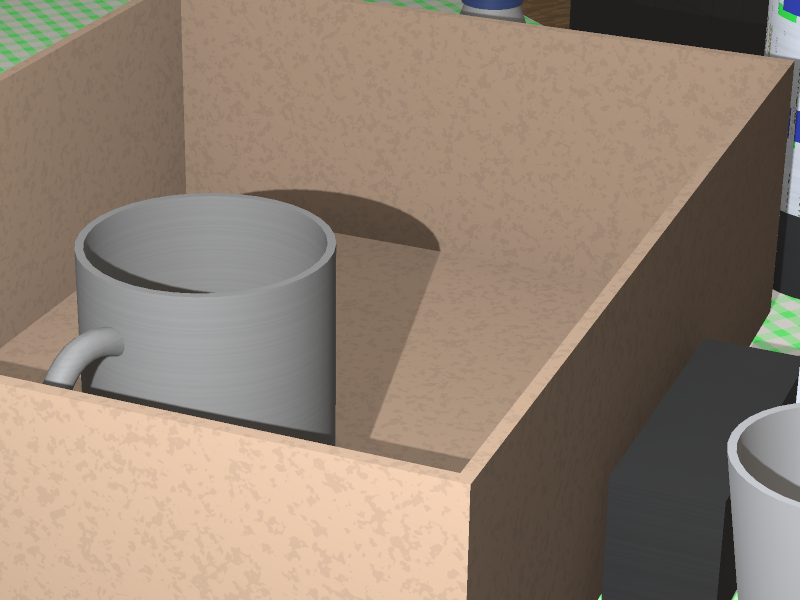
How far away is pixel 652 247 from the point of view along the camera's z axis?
75.3cm

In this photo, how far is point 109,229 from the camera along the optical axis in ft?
2.561

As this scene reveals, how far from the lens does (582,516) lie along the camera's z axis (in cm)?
72.7

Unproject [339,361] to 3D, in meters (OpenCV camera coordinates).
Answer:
(-0.026, 0.026, 0.929)

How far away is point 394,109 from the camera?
1.016 meters

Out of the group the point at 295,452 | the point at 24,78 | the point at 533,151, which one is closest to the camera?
the point at 295,452

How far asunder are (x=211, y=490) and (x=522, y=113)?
398 mm

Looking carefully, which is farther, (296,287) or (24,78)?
(24,78)

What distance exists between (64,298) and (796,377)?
1.133 feet

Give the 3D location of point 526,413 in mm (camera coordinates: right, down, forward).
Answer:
(37, 34, 641)

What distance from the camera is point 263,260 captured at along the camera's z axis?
804 millimetres

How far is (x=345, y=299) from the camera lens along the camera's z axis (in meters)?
0.986

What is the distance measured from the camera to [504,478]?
632 millimetres

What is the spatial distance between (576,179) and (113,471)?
398 millimetres

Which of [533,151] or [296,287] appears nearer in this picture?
[296,287]

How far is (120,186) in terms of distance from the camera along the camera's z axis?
1.013 meters

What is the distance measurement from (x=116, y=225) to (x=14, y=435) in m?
0.143

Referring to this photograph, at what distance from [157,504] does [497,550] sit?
10.2cm

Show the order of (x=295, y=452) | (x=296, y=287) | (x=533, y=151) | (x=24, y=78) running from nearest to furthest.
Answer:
1. (x=295, y=452)
2. (x=296, y=287)
3. (x=24, y=78)
4. (x=533, y=151)

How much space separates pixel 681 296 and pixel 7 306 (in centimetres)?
30.1

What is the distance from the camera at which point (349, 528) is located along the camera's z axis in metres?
0.623

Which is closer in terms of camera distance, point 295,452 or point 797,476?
point 295,452

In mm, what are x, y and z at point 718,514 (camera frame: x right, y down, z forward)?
(107, 72, 732)
